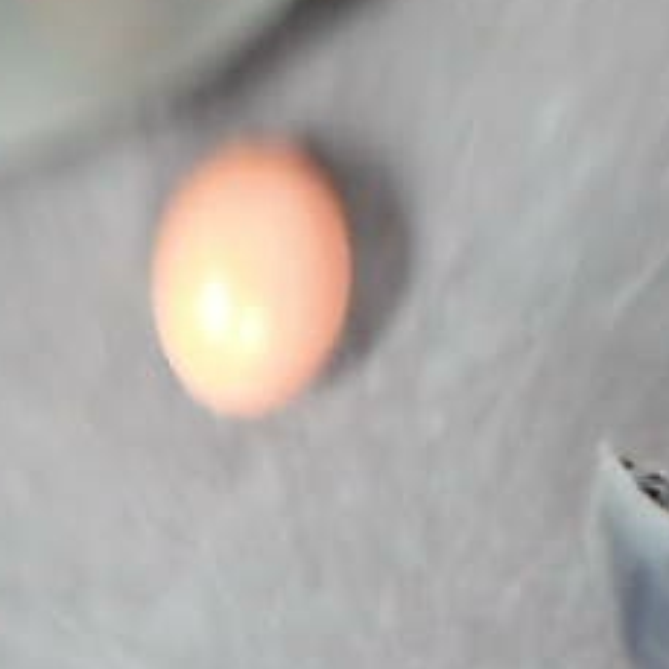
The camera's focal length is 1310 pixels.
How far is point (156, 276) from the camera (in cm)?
28.9
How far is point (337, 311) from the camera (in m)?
0.281
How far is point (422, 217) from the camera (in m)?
0.305
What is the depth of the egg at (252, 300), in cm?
29.1
